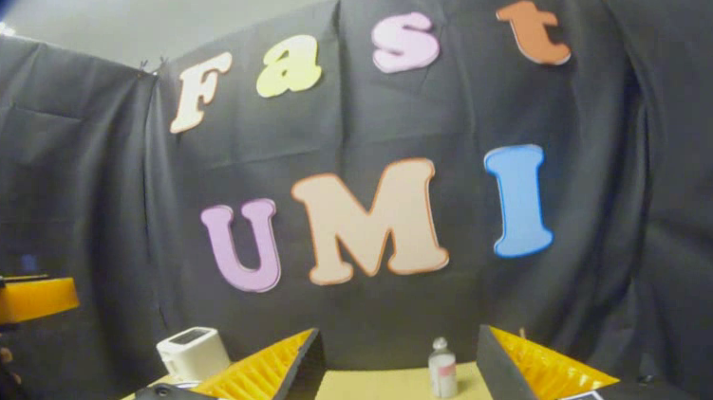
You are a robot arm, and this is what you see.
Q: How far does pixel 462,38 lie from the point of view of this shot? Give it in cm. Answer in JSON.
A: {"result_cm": 70.7}
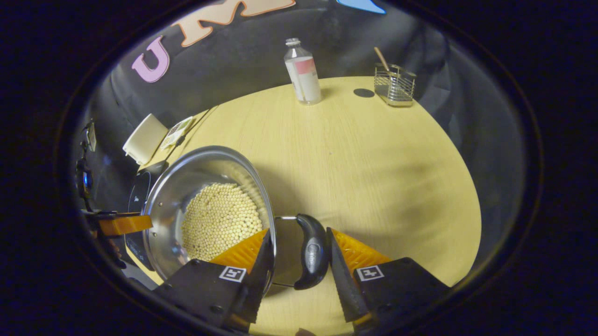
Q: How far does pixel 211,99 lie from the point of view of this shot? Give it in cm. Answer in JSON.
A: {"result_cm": 43.6}
